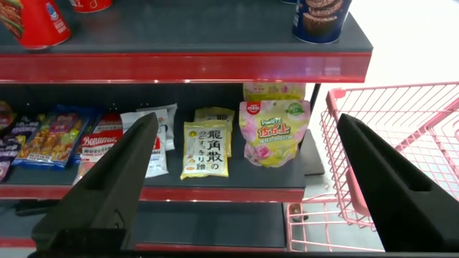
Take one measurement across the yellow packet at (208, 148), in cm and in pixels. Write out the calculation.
Real size ≈ 12.3 cm
Opposite edges: (183, 150), (225, 148)
Size in the image = sqrt((225 - 183)^2 + (150 - 148)^2) = 42 px
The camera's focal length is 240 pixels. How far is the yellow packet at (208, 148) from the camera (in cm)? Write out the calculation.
Depth = focal length * real size / size in the image = 240 * 12.3 / 42 = 70.3 cm
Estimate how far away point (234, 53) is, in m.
0.302
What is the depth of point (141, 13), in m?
0.386
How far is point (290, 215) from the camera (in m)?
1.043
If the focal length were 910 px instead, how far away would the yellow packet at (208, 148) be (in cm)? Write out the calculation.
Depth = focal length * real size / size in the image = 910 * 12.3 / 42 = 266.5 cm
